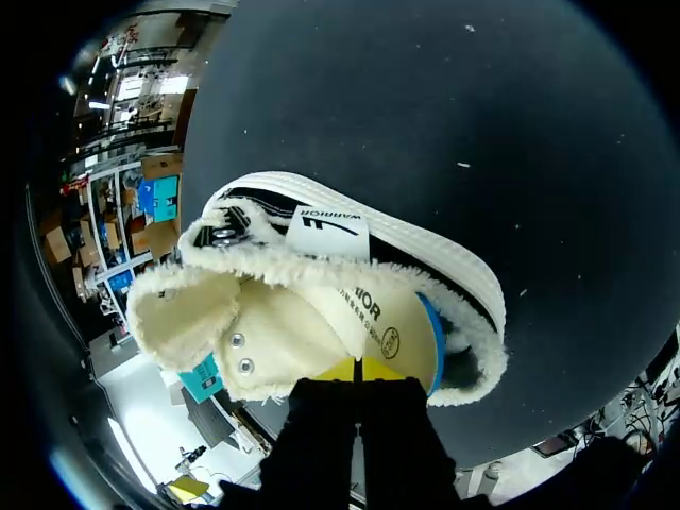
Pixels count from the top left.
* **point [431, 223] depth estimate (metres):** 0.119
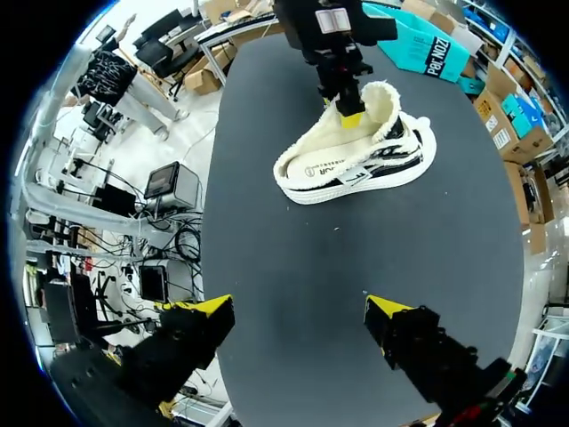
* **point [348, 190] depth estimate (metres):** 0.252
